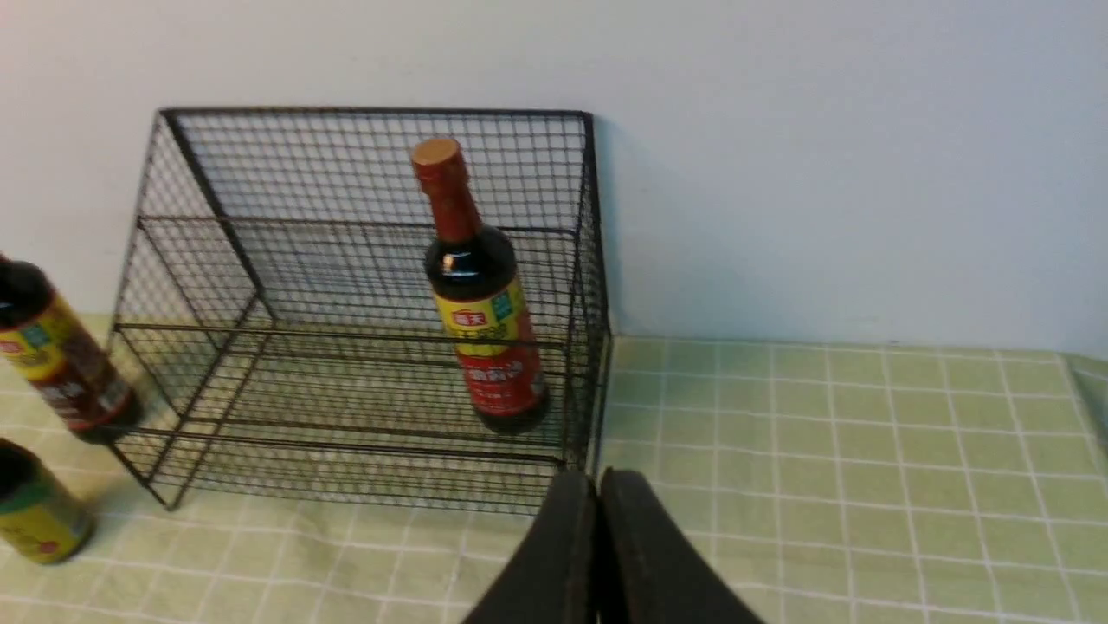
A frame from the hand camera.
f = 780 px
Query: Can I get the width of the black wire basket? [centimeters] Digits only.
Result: 32.3
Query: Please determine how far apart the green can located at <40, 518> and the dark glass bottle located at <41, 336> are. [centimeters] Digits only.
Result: 14.6
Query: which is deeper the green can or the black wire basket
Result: black wire basket
